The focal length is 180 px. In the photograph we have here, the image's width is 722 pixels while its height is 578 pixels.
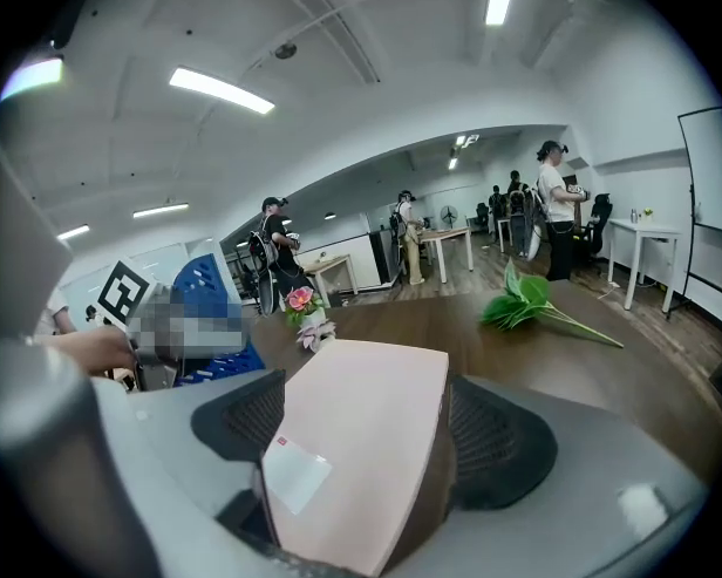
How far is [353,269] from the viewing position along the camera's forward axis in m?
3.035

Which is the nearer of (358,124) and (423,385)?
(423,385)

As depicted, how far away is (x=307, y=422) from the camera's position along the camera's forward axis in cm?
18.4

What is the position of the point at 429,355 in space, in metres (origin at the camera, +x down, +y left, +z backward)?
(0.102, -0.104, -0.249)

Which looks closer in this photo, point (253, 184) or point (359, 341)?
point (359, 341)

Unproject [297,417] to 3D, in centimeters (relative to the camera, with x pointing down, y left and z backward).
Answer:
(16.7, 8.3, -19.3)

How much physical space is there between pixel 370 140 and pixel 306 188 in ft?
4.591

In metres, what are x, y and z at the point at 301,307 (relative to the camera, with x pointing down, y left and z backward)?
(0.050, 0.159, -0.461)

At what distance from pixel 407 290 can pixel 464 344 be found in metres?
2.431

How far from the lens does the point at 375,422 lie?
16.9 cm

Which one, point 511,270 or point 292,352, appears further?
point 292,352

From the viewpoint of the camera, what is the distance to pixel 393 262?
3.180 meters

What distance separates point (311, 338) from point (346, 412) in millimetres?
204

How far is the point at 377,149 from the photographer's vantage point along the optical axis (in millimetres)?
2187

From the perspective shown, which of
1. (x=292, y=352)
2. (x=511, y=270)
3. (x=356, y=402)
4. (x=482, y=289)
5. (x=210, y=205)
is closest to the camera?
(x=356, y=402)

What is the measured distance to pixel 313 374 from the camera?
0.894 feet

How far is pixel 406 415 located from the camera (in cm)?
16.8

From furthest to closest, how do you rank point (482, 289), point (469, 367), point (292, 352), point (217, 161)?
1. point (217, 161)
2. point (482, 289)
3. point (292, 352)
4. point (469, 367)

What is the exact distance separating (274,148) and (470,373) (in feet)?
13.633

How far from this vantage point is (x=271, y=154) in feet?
9.011

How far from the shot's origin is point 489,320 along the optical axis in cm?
32.6

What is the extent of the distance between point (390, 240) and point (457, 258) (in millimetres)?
1671

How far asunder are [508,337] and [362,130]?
311.9cm
